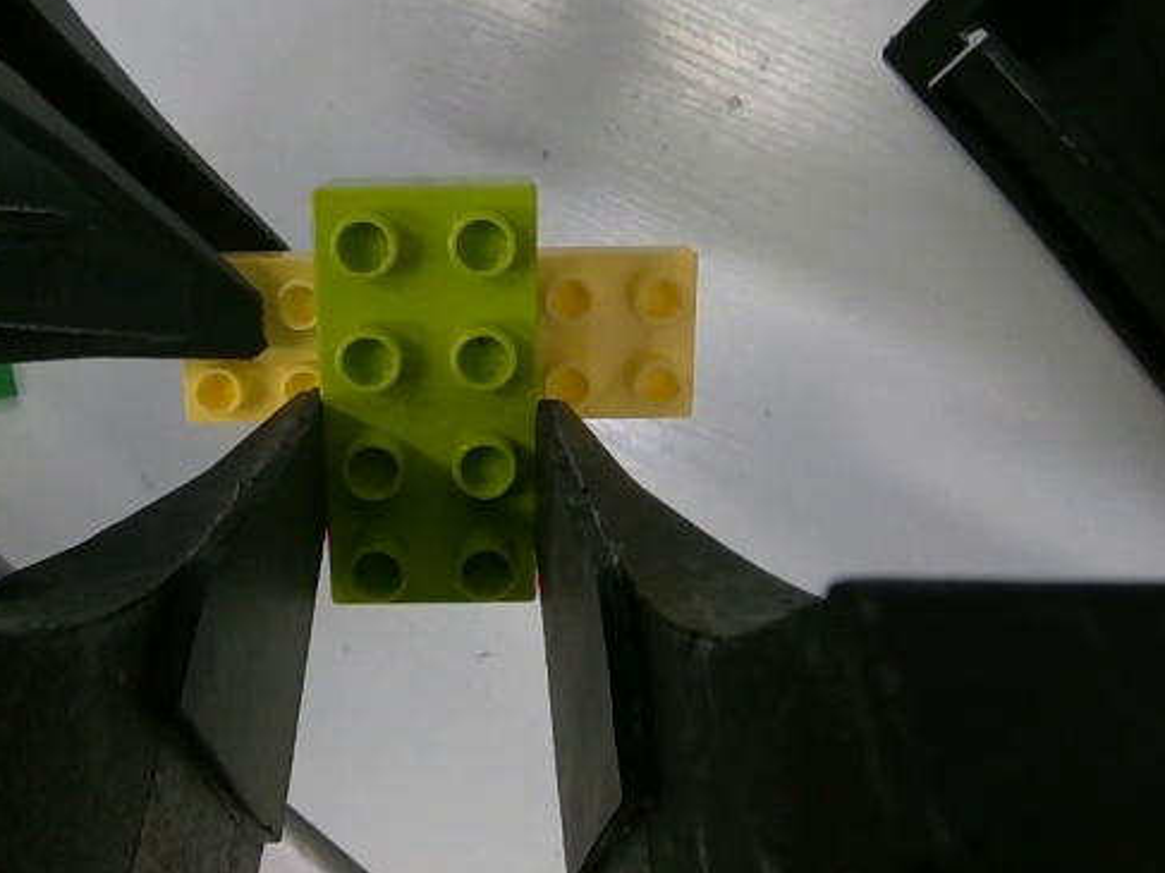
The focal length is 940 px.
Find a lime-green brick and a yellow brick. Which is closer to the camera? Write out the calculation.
Lime-green brick: pixel (429, 264), depth ~ 14.1 cm
Yellow brick: pixel (620, 304), depth ~ 16.6 cm
Depths: 14.1 < 16.6
Closer: lime-green brick
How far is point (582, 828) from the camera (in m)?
0.08
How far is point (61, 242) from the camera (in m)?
0.15
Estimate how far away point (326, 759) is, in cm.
37.0
